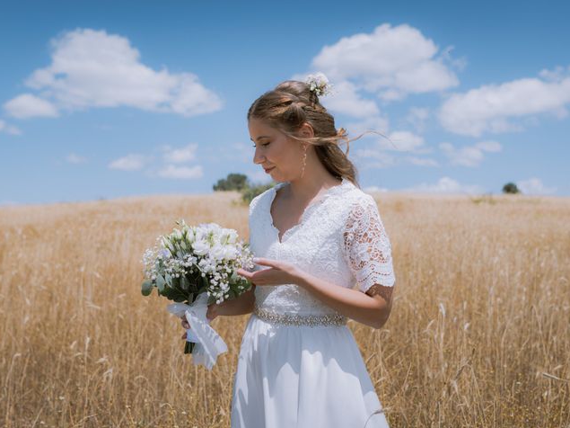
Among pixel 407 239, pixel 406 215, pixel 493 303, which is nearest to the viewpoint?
pixel 493 303

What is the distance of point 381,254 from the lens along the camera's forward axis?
5.77 feet

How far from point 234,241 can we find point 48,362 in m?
2.93

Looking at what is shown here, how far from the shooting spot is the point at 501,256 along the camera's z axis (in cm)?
612

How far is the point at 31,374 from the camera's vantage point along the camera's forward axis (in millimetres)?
3827

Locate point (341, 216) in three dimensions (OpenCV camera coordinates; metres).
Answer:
(0.20, 0.01, 1.82)

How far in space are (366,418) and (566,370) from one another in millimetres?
2180

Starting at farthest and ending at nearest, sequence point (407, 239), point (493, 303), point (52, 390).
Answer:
point (407, 239), point (493, 303), point (52, 390)

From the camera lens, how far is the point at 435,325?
415cm

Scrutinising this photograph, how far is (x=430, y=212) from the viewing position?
16551 millimetres

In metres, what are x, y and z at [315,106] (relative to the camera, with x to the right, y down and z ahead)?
(0.12, -0.43, 2.02)

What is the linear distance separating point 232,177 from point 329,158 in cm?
6015

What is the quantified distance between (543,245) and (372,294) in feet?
27.1

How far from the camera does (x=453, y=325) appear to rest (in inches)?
163

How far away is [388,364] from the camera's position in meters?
3.84

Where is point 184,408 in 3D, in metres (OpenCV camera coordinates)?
(-0.62, 1.21, 3.16)

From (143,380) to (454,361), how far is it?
220cm

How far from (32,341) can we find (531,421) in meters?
3.74

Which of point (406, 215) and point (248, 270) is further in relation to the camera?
point (406, 215)

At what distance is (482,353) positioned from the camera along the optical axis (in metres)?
3.82

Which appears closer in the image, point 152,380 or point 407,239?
point 152,380

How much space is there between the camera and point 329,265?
1819 millimetres

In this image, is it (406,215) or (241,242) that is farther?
(406,215)
